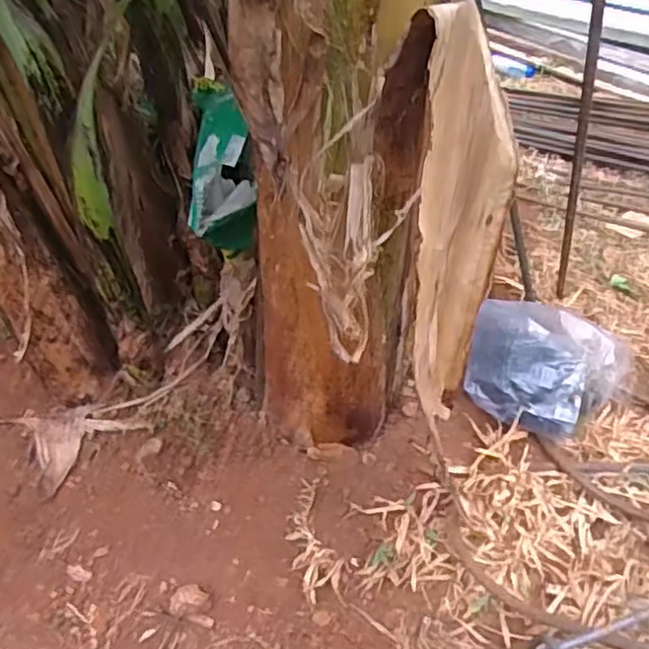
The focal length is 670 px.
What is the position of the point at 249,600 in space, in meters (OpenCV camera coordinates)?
(-0.091, 0.332, 0.804)

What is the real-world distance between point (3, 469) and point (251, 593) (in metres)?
0.432

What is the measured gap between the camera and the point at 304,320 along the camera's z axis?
75.8 cm

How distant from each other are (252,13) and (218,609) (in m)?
0.645

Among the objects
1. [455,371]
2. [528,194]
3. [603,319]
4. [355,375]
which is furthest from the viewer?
[528,194]

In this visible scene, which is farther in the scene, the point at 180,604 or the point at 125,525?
the point at 125,525

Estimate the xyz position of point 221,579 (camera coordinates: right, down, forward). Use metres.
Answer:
(-0.127, 0.314, 0.823)

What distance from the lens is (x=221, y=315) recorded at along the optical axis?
1015mm

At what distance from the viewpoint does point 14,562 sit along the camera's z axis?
885mm

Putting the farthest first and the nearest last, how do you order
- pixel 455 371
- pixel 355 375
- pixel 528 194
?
pixel 528 194
pixel 355 375
pixel 455 371

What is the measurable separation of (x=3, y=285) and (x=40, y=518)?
32.7 centimetres

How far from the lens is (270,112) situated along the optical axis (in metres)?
0.574

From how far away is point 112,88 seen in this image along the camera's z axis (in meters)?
0.786

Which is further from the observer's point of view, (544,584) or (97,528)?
(97,528)

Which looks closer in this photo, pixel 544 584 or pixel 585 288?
pixel 544 584

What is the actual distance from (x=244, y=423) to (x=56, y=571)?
0.304m

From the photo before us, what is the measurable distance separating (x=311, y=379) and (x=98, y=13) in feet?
1.572

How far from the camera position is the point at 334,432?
2.893 ft

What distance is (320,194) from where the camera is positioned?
61.0cm

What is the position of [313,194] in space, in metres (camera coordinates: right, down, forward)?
(-0.010, -0.117, 0.604)

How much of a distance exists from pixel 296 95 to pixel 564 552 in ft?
2.042

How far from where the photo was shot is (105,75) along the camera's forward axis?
77.4 centimetres

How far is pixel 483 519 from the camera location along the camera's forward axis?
2.732 ft
